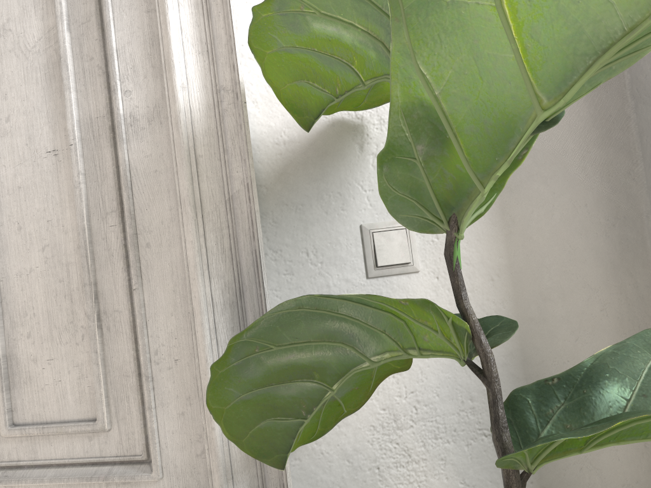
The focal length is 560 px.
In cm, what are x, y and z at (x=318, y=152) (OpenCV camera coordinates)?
(-1, -14, 83)

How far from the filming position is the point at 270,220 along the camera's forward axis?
813 mm

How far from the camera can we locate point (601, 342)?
0.87m

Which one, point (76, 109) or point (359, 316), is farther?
point (76, 109)

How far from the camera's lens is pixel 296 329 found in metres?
0.60

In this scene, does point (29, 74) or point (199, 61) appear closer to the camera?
point (199, 61)

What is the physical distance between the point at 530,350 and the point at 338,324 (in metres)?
0.42

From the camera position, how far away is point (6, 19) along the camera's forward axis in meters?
0.92

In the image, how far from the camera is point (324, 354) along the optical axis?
1.98 ft

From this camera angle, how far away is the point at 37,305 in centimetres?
89

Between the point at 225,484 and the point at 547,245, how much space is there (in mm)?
590

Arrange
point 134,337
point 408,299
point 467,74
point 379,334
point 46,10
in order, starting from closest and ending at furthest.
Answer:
1. point 467,74
2. point 408,299
3. point 379,334
4. point 134,337
5. point 46,10

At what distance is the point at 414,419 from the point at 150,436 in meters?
0.38

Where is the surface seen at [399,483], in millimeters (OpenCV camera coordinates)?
(107, 340, 815)

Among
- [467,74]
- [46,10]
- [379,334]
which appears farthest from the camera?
[46,10]

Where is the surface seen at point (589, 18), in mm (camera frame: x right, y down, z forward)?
(145, -126, 309)

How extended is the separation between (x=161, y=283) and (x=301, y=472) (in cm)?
34

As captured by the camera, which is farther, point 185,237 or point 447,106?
point 185,237

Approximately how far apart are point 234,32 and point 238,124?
126 mm

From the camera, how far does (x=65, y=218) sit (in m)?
0.88

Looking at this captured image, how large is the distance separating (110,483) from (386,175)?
65 cm

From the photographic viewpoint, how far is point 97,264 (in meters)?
0.86

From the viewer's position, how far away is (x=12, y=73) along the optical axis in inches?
35.9
